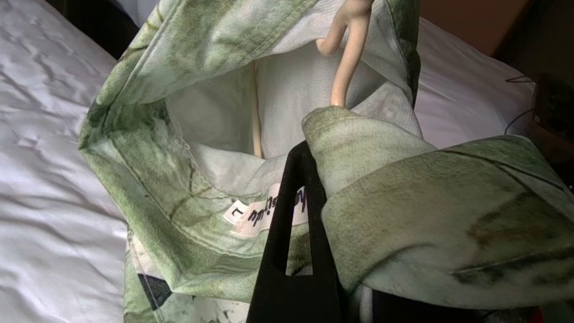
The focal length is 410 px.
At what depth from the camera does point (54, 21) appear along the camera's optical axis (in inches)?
33.37

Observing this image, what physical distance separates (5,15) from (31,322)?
0.677 meters

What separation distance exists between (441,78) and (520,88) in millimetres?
392

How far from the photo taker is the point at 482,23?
208.3 cm

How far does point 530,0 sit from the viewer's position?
2.027 m

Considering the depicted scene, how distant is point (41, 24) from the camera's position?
81.1 cm

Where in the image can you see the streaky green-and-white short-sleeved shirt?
(194,52)

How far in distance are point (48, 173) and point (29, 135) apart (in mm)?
86

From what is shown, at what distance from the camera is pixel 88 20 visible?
155.4 centimetres

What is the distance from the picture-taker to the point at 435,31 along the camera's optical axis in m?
1.834

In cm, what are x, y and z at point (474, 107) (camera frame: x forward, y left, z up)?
(111.9, -52.6, 15.3)

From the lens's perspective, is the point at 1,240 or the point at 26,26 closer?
the point at 1,240

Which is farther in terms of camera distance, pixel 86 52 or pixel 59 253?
pixel 86 52

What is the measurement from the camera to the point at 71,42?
802 mm

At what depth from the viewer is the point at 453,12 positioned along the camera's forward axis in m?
2.066

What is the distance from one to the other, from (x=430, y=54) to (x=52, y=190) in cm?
127.9

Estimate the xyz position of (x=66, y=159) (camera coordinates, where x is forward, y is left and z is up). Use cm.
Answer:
(54.8, 29.9, 0.3)

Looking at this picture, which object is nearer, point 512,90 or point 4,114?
point 4,114
